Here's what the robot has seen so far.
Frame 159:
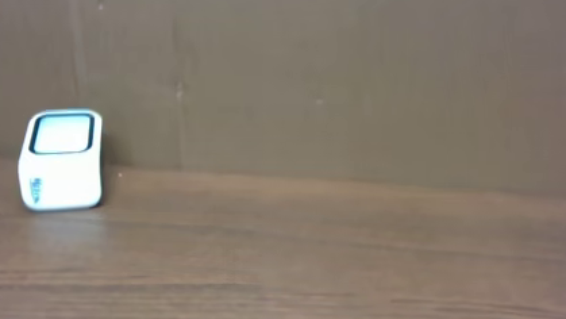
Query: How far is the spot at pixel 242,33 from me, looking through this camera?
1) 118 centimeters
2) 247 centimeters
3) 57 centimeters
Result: 3
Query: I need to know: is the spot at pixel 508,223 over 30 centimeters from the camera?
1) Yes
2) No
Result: 1
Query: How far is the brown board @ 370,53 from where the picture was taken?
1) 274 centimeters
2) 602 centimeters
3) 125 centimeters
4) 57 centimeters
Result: 4
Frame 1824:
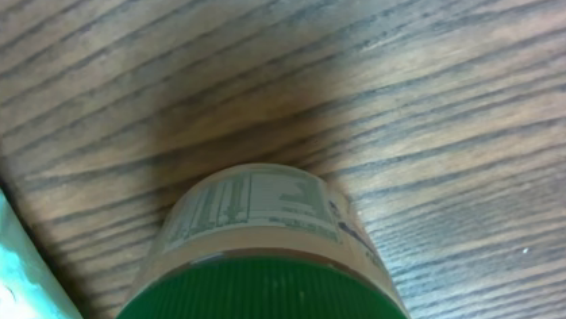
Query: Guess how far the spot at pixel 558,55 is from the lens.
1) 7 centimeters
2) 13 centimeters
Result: 2
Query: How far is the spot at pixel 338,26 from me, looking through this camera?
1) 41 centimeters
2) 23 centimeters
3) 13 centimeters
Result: 3
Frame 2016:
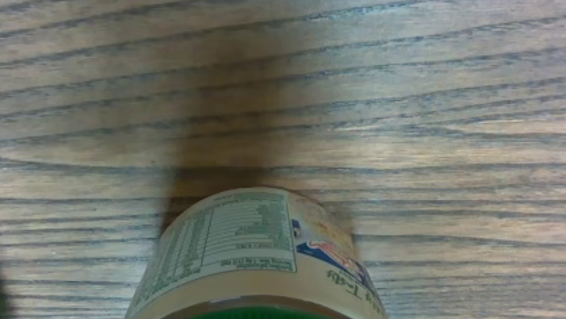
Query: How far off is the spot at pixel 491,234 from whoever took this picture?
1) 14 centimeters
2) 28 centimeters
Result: 1
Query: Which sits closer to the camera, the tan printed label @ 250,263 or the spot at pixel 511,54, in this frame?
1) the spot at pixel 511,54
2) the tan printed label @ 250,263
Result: 2
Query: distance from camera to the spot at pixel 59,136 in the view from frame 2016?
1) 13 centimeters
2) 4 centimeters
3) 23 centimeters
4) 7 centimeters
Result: 1
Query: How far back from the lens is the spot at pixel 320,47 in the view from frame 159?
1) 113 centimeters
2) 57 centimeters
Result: 2
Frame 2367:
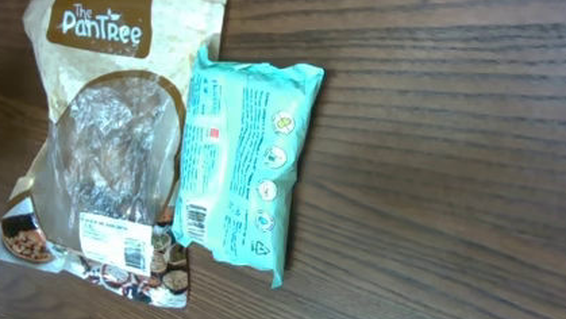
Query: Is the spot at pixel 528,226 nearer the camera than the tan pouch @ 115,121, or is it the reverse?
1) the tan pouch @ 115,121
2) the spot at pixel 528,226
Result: 2
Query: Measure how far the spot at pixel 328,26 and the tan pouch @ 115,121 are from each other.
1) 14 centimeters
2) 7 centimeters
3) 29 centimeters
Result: 1
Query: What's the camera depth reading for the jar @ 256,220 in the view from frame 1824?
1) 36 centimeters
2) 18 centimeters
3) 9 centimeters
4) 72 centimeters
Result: 3
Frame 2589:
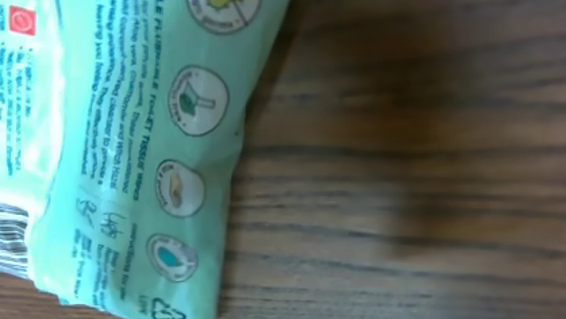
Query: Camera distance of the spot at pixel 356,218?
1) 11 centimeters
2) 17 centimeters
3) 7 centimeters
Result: 1
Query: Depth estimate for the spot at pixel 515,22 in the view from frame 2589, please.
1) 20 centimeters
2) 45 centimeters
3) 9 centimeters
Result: 3
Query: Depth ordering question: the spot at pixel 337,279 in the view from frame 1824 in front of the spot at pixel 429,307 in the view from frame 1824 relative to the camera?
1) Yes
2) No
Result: 1
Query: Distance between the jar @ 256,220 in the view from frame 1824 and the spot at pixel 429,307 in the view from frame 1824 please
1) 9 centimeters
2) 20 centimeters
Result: 1
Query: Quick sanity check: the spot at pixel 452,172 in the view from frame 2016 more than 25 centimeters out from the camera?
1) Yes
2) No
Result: 2
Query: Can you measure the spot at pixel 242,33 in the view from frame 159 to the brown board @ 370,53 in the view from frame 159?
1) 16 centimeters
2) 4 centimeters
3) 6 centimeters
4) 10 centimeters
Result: 1
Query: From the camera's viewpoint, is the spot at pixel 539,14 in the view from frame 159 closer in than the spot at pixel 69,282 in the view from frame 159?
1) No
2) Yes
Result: 1
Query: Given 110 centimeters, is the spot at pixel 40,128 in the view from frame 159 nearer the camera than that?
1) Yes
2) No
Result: 1
